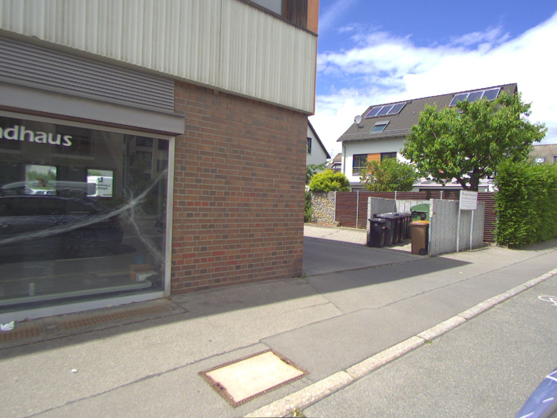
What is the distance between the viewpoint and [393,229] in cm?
1155

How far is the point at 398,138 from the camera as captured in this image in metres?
27.4

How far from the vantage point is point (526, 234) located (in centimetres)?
1248

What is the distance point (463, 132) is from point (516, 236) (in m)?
4.16

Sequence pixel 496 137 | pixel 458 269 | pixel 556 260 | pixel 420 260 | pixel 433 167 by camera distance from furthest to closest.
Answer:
1. pixel 433 167
2. pixel 496 137
3. pixel 556 260
4. pixel 420 260
5. pixel 458 269

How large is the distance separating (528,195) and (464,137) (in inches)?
120

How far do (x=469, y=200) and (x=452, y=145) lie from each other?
3.49 metres

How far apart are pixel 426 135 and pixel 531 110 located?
3.87 meters

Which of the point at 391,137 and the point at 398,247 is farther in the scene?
the point at 391,137

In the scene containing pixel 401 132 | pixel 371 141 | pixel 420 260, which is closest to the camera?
pixel 420 260

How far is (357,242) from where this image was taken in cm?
1213

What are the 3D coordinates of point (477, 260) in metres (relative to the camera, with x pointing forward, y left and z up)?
(9.13, -5.44, -1.32)

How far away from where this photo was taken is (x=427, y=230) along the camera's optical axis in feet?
32.8

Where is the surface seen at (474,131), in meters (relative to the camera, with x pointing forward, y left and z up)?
(12.98, -7.65, 2.84)

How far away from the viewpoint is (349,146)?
30.4 meters

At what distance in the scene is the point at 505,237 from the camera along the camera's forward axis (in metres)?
12.0

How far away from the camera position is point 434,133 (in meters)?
14.9

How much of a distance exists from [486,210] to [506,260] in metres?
3.51

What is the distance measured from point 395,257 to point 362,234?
5.75 meters

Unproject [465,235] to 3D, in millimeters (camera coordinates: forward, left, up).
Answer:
(11291, -6353, -838)

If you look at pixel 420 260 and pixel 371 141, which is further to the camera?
pixel 371 141

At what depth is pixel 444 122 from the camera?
13.9 metres

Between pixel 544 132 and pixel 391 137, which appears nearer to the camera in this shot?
pixel 544 132
